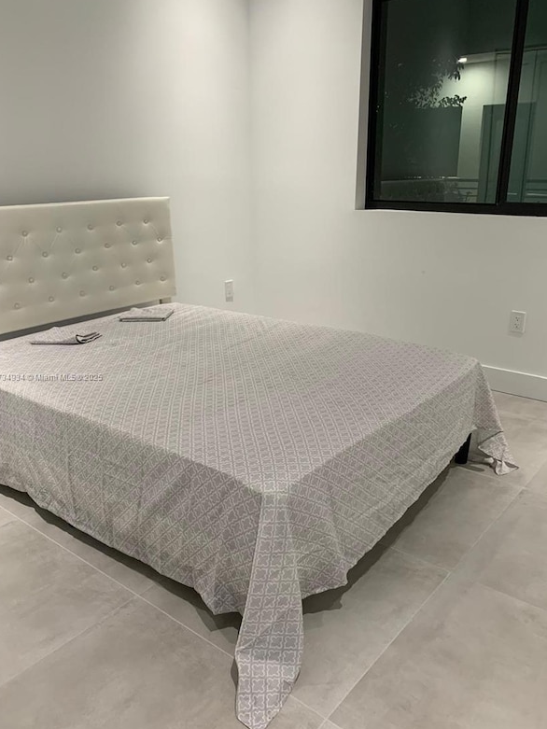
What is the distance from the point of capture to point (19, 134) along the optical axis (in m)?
2.76

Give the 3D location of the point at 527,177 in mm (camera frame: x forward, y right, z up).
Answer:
(3188, 1357, 995)

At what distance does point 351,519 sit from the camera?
165 cm

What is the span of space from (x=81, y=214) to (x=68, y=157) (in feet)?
0.98

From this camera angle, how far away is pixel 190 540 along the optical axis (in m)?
1.61

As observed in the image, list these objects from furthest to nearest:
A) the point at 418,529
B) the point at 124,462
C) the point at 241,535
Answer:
the point at 418,529
the point at 124,462
the point at 241,535

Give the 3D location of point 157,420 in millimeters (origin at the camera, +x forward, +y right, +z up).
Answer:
(1804, -352, -170)

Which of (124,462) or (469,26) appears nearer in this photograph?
(124,462)

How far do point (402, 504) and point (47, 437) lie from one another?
1.20m

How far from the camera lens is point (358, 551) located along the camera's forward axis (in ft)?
5.60

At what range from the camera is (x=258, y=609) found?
1.41 meters

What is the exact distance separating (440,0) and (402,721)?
346cm

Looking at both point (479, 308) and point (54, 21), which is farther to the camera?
point (479, 308)

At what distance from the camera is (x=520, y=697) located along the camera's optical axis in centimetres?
141

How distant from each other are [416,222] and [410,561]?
210 cm

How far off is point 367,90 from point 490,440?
2.17m

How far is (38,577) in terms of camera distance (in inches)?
73.1

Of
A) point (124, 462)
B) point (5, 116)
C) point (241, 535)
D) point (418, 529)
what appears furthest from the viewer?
point (5, 116)

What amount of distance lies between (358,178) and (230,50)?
1.11 m

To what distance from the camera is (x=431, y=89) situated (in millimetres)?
3463

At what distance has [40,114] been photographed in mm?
2826

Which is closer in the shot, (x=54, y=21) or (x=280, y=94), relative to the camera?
(x=54, y=21)

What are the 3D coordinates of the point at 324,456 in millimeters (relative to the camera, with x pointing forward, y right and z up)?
(1583, 136, -247)
